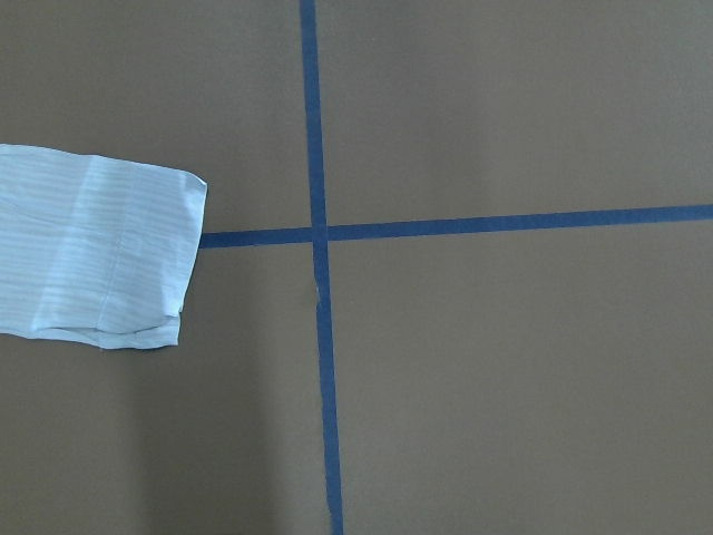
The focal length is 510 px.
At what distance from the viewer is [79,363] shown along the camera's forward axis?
1.098 feet

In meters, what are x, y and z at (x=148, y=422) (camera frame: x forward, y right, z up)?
(0.336, -0.137, -0.103)

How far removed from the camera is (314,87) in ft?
1.11

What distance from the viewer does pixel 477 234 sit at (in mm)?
344

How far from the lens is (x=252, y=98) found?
1.109 feet

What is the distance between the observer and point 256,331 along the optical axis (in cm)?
33.9

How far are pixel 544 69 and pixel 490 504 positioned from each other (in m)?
0.29

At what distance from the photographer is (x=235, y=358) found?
338mm

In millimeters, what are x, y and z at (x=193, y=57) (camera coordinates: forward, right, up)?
(337, -108, 136)

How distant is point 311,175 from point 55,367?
8.19 inches

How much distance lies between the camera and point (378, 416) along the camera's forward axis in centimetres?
34.2

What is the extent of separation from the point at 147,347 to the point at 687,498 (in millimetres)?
378

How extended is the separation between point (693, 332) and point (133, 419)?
0.38 meters

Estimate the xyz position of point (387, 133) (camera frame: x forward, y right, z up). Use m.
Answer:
(0.341, 0.019, 0.088)

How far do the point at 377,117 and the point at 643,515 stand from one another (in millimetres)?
324

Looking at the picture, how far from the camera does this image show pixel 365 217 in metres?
0.34

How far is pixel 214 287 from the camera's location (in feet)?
1.11

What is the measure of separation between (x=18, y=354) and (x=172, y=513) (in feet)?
0.47
